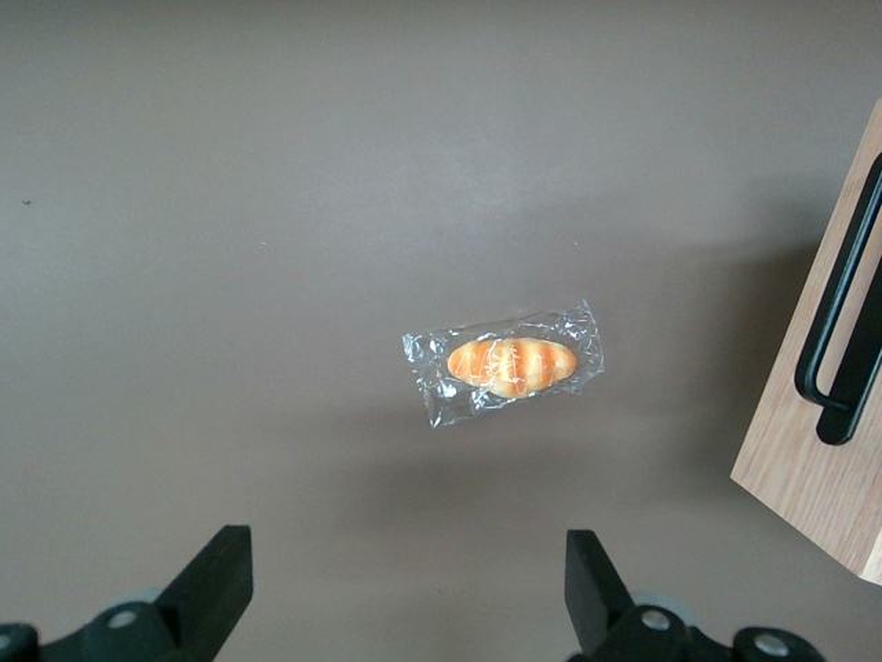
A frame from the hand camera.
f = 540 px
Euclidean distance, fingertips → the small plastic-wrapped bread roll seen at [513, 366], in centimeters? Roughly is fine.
About 41 cm.
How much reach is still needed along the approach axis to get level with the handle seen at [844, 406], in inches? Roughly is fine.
About 6 in.
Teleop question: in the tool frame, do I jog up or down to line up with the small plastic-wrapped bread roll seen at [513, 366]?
Down.
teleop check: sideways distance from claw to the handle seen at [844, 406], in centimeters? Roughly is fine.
26 cm right.
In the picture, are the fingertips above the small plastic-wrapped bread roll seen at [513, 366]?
No.
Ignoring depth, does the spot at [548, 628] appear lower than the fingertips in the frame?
Yes.
